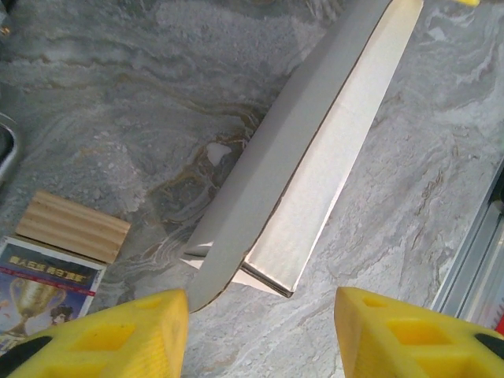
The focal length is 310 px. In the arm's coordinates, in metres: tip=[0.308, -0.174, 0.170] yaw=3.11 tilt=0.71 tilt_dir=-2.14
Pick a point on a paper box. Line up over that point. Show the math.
Paper box: pixel (315, 173)
Spot straight below the gripper: (176, 263)
Gap right in the image ~ 0.036 m
Gap up in the image ~ 0.047 m
Image right, in the arm's axes = (cos(yaw), sin(yaw)) = (cos(3.11), sin(3.11)) = (-1.000, 0.032)
Image up, in the arm's axes = (-sin(yaw), cos(yaw)) = (-0.032, -1.000)
Move = gap right * image right + gap up * image up = 0.036 * (-1.000, 0.032) + 0.047 * (-0.032, -1.000) = (-0.038, -0.046) m
Goal = tip + move = (0.308, -0.174) + (-0.038, -0.046) = (0.270, -0.220) m
Distance to move = sqrt((-0.038)**2 + (-0.046)**2) = 0.060 m
Lined up before the move (within 0.02 m)? 0.060 >= 0.02, so no
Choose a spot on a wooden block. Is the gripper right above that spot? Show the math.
Wooden block: pixel (72, 227)
Spot straight below the gripper: (176, 263)
Gap right in the image ~ -0.070 m
Gap up in the image ~ 0.027 m
Image right, in the arm's axes = (cos(yaw), sin(yaw)) = (cos(3.11), sin(3.11)) = (-1.000, 0.032)
Image up, in the arm's axes = (-sin(yaw), cos(yaw)) = (-0.032, -1.000)
Move = gap right * image right + gap up * image up = -0.070 * (-1.000, 0.032) + 0.027 * (-0.032, -1.000) = (0.069, -0.029) m
Goal = tip + move = (0.308, -0.174) + (0.069, -0.029) = (0.377, -0.203) m
Distance to move = sqrt(0.069**2 + (-0.029)**2) = 0.075 m
Lined up (within 0.02 m)? 0.075 >= 0.02, so no
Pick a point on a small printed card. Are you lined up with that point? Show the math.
Small printed card: pixel (47, 290)
Spot straight below the gripper: (176, 263)
Gap right in the image ~ -0.080 m
Gap up in the image ~ -0.012 m
Image right, in the arm's axes = (cos(yaw), sin(yaw)) = (cos(3.11), sin(3.11)) = (-1.000, 0.032)
Image up, in the arm's axes = (-sin(yaw), cos(yaw)) = (-0.032, -1.000)
Move = gap right * image right + gap up * image up = -0.080 * (-1.000, 0.032) + (-0.012) * (-0.032, -1.000) = (0.080, 0.009) m
Goal = tip + move = (0.308, -0.174) + (0.080, 0.009) = (0.388, -0.165) m
Distance to move = sqrt(0.080**2 + 0.009**2) = 0.081 m
Lined up (within 0.02 m)? 0.081 >= 0.02, so no
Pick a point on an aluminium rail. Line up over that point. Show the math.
Aluminium rail: pixel (472, 252)
Spot straight below the gripper: (176, 263)
Gap right in the image ~ 0.375 m
Gap up in the image ~ -0.001 m
Image right, in the arm's axes = (cos(yaw), sin(yaw)) = (cos(3.11), sin(3.11)) = (-1.000, 0.032)
Image up, in the arm's axes = (-sin(yaw), cos(yaw)) = (-0.032, -1.000)
Move = gap right * image right + gap up * image up = 0.375 * (-1.000, 0.032) + (-0.001) * (-0.032, -1.000) = (-0.375, 0.013) m
Goal = tip + move = (0.308, -0.174) + (-0.375, 0.013) = (-0.067, -0.161) m
Distance to move = sqrt((-0.375)**2 + 0.013**2) = 0.375 m
Lined up before the move (within 0.02 m)? 0.375 >= 0.02, so no
